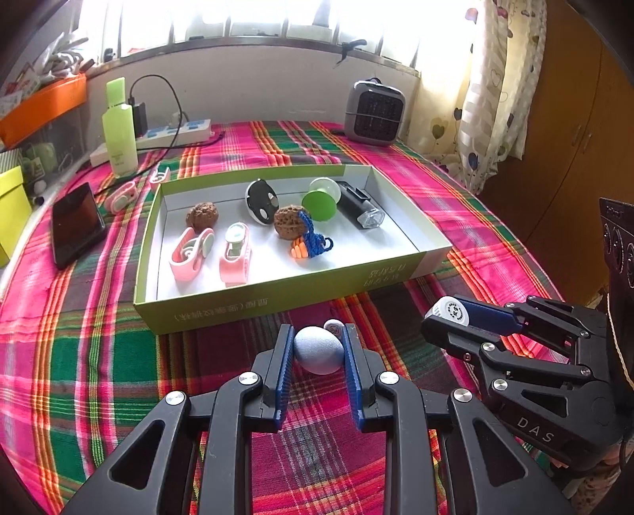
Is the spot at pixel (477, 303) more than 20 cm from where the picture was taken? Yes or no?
No.
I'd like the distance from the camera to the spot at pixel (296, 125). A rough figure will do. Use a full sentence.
The spot at pixel (296, 125) is at a depth of 47 cm.
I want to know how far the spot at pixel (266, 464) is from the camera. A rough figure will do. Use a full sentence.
The estimated depth of the spot at pixel (266, 464) from the camera is 10 cm.
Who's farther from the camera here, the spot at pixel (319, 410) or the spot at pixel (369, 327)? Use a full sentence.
When the spot at pixel (319, 410) and the spot at pixel (369, 327) are compared by camera distance, the farther is the spot at pixel (369, 327).
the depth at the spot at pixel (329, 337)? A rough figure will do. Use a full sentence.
The spot at pixel (329, 337) lies at roughly 11 cm from the camera.
